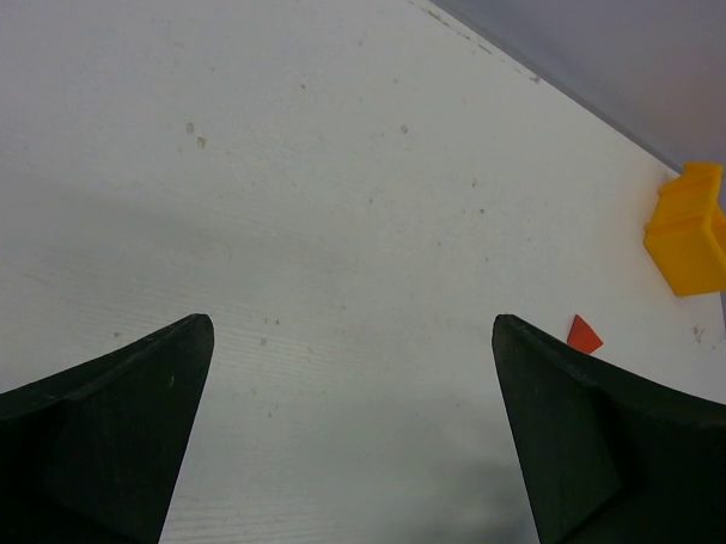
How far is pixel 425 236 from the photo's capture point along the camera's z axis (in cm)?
39.4

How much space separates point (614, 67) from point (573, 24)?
0.314ft

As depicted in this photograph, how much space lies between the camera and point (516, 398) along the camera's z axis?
0.127 m

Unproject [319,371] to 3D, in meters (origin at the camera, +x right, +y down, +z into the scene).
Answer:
(-0.029, 0.067, 0.317)

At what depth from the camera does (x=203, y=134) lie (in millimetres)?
306

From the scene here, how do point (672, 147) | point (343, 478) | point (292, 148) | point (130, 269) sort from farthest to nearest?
1. point (672, 147)
2. point (292, 148)
3. point (343, 478)
4. point (130, 269)

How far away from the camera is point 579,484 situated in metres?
0.089

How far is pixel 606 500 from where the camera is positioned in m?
0.078

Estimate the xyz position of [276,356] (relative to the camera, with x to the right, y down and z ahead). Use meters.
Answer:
(-0.056, 0.055, 0.303)

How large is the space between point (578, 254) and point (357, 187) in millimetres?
292

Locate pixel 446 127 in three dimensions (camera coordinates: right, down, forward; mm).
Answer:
(79, -137, 438)

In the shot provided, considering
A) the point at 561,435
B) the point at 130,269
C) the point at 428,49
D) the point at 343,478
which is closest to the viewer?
the point at 561,435

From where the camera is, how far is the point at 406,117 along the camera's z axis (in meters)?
0.410

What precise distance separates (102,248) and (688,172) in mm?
737

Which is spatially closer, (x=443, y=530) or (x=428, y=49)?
(x=443, y=530)

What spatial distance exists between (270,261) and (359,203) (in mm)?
90

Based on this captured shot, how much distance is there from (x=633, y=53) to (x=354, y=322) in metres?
0.491

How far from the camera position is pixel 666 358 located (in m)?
0.581

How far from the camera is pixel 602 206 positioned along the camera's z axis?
566mm

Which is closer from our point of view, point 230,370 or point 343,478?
point 230,370

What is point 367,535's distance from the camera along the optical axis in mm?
313

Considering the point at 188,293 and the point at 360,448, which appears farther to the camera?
the point at 360,448

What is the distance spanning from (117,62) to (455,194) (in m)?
0.278
